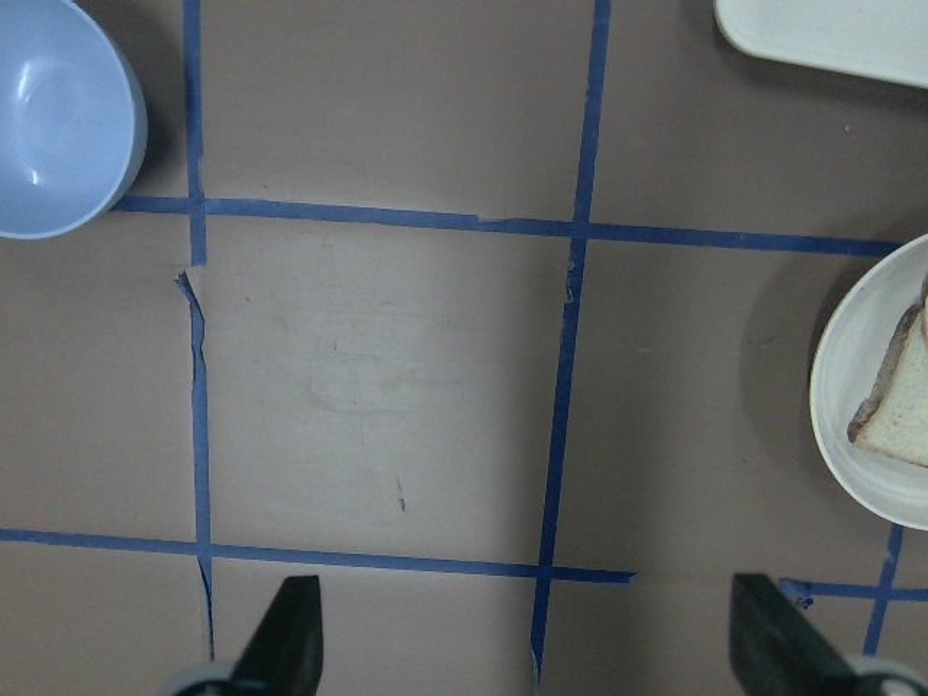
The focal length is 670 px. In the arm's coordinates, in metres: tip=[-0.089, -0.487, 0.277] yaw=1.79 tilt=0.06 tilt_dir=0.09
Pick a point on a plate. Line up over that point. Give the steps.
Plate: at (891, 486)
Spot straight below the gripper: (493, 361)
Gap right in the picture: about 0.261 m
Gap up in the picture: about -0.087 m
Picture right, in the arm's axes = (cos(yaw), sin(yaw)) = (cos(1.79), sin(1.79)) = (-0.217, 0.976)
Picture up, in the arm's axes = (-sin(yaw), cos(yaw)) = (-0.976, -0.217)
Move = gap right * picture right + gap up * picture up = 0.261 * (-0.217, 0.976) + (-0.087) * (-0.976, -0.217) = (0.028, 0.274) m
Target = tip + move = (-0.089, -0.487) + (0.028, 0.274) = (-0.061, -0.213) m
Distance to move = sqrt(0.028^2 + 0.274^2) = 0.275 m
Already lined up (within 0.02 m)? 0.275 >= 0.02, so no
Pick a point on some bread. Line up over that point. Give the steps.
Bread: at (888, 427)
Spot straight below the gripper: (493, 361)
Gap right in the picture: about 0.247 m
Gap up in the picture: about -0.042 m
Picture right, in the arm's axes = (cos(yaw), sin(yaw)) = (cos(1.79), sin(1.79)) = (-0.217, 0.976)
Picture up, in the arm's axes = (-sin(yaw), cos(yaw)) = (-0.976, -0.217)
Move = gap right * picture right + gap up * picture up = 0.247 * (-0.217, 0.976) + (-0.042) * (-0.976, -0.217) = (-0.013, 0.250) m
Target = tip + move = (-0.089, -0.487) + (-0.013, 0.250) = (-0.102, -0.237) m
Distance to move = sqrt((-0.013)^2 + 0.250^2) = 0.250 m
Already lined up (within 0.02 m)? 0.250 >= 0.02, so no
